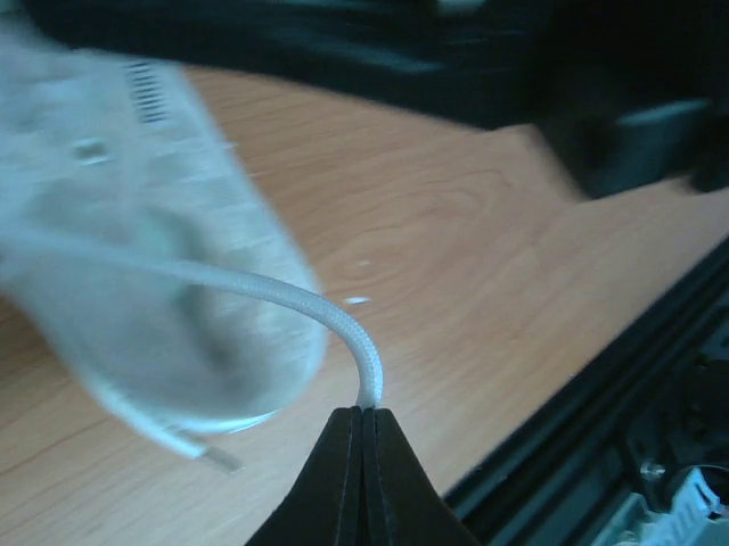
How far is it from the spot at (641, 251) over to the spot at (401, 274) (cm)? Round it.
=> Around 23cm.
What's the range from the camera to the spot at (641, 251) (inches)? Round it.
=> It's about 14in away.
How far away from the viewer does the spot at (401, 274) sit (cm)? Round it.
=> 24cm or so.
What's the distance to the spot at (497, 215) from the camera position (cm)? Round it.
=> It's roughly 28cm from the lens.
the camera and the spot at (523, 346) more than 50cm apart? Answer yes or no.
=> no
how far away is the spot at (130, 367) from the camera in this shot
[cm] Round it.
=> Maybe 15cm.
